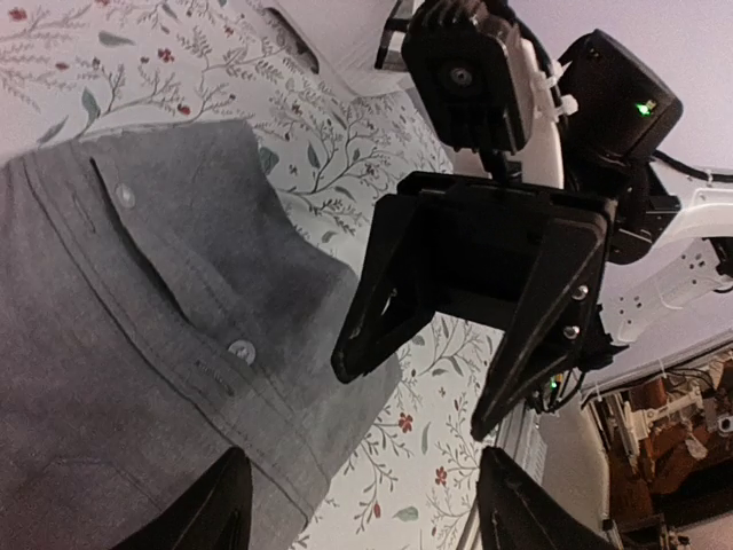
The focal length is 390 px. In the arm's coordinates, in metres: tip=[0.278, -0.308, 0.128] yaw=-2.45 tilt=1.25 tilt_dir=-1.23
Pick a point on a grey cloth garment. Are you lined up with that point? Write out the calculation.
Grey cloth garment: pixel (172, 315)
Spot straight below the gripper: (193, 480)
Gap right in the image ≈ -0.039 m
Gap up in the image ≈ 0.060 m
Image right, in the arm's axes = (cos(yaw), sin(yaw)) = (cos(-2.45), sin(-2.45)) = (-0.770, -0.638)
Image up, in the arm's axes = (-sin(yaw), cos(yaw)) = (0.638, -0.770)
Move = gap right · image right + gap up · image up = -0.039 · (-0.770, -0.638) + 0.060 · (0.638, -0.770) = (0.068, -0.021) m
Goal = tip + move = (0.278, -0.308) + (0.068, -0.021) = (0.346, -0.329) m
Distance to move = √(0.068² + (-0.021)²) = 0.071 m
Lined up (within 0.02 m)? 0.071 ≥ 0.02, so no
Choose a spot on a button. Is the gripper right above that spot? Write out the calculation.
Button: pixel (126, 195)
Spot straight below the gripper: (193, 480)
Gap right in the image ≈ -0.079 m
Gap up in the image ≈ 0.103 m
Image right, in the arm's axes = (cos(yaw), sin(yaw)) = (cos(-2.45), sin(-2.45)) = (-0.770, -0.638)
Image up, in the arm's axes = (-sin(yaw), cos(yaw)) = (0.638, -0.770)
Move = gap right · image right + gap up · image up = -0.079 · (-0.770, -0.638) + 0.103 · (0.638, -0.770) = (0.127, -0.029) m
Goal = tip + move = (0.278, -0.308) + (0.127, -0.029) = (0.405, -0.337) m
Distance to move = √(0.127² + (-0.029)²) = 0.130 m
Lined up (within 0.02 m)? 0.130 ≥ 0.02, so no
